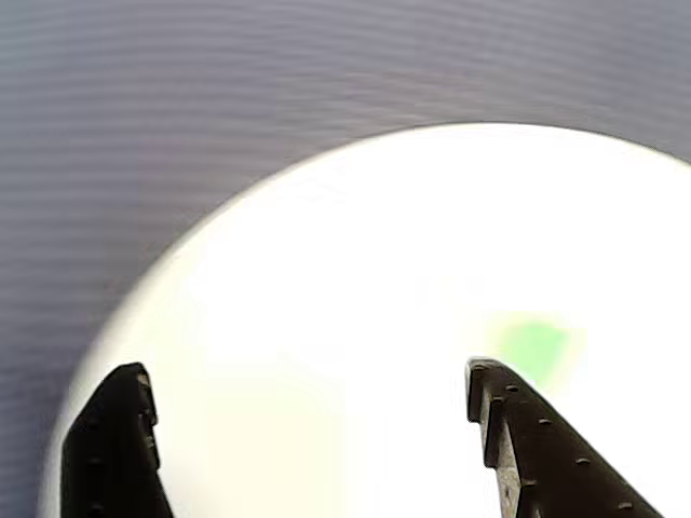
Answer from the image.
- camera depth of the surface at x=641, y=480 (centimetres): 18.4
